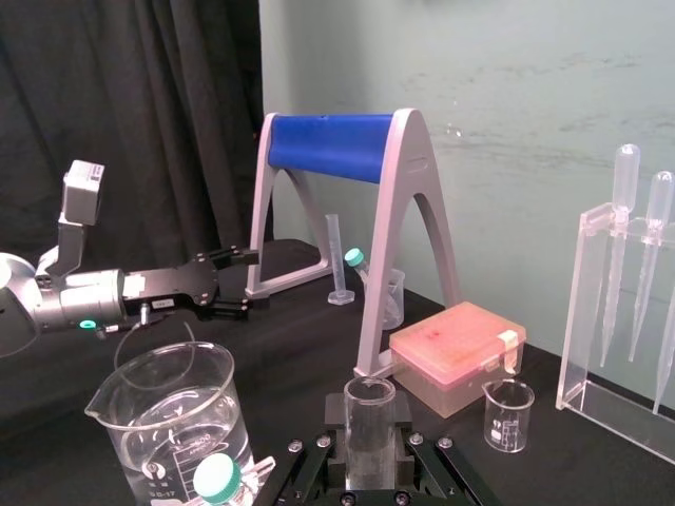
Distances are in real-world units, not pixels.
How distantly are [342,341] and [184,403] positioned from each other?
241 millimetres

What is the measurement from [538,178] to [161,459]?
0.675m

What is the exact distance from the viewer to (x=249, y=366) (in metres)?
0.501

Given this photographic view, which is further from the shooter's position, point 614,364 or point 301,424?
point 614,364

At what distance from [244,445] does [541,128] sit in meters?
0.636

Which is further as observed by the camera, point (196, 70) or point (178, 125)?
point (178, 125)

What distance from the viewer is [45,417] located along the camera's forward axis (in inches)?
17.58

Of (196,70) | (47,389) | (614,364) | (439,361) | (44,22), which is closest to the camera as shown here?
(439,361)

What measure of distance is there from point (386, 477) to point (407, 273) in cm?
90.5

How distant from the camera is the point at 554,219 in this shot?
693mm

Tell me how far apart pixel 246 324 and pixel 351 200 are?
661 mm

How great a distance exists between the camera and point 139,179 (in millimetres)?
1143

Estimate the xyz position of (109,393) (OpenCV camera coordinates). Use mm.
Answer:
(-164, 94, 290)

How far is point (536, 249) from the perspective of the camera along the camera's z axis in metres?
0.735

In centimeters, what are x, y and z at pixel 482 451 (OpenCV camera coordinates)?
(12.1, 16.4, 35.3)

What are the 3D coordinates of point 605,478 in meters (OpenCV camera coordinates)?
(0.204, 0.169, 0.318)

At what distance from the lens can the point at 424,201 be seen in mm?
429

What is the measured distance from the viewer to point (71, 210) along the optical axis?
34.6 cm

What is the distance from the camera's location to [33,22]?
3.224 ft

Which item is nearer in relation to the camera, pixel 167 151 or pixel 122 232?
pixel 167 151

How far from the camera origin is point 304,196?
0.660 meters

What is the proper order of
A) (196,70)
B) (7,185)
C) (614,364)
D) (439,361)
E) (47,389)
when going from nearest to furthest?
(439,361), (47,389), (614,364), (196,70), (7,185)

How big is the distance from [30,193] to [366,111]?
2.987 feet
